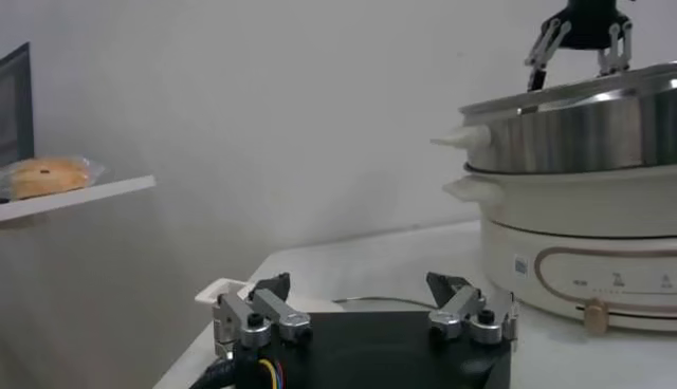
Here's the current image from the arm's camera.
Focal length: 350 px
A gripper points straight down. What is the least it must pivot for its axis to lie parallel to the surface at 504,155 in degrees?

3

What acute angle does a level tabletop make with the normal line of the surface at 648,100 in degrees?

10

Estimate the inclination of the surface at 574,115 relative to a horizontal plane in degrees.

83

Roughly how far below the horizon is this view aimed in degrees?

8

